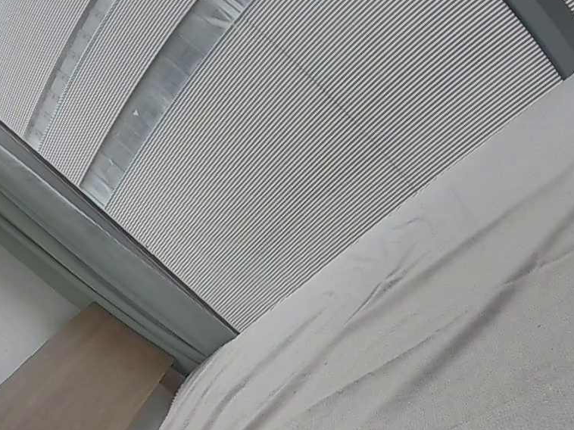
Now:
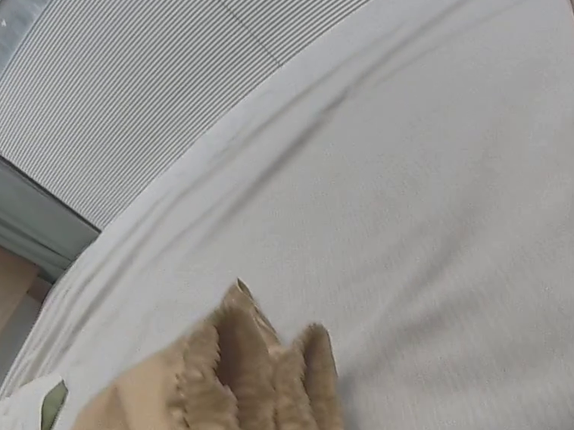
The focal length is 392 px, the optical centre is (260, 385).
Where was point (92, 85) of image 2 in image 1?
[238, 193]
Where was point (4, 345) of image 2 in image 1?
out of view
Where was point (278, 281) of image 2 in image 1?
out of view
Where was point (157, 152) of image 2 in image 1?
[297, 261]
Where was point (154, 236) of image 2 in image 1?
[319, 368]
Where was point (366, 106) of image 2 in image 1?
[562, 282]
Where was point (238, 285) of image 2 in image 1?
out of view
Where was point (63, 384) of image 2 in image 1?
out of view
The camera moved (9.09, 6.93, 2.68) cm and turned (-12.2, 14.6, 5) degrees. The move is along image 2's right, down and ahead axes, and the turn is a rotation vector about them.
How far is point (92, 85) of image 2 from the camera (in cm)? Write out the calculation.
Match in image 1: (238, 193)
Lens distortion: too large to triangulate
Depth ≈ 93.0 cm
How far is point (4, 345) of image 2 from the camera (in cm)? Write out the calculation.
Match in image 1: out of view, so can't triangulate
Depth ≈ 112.8 cm
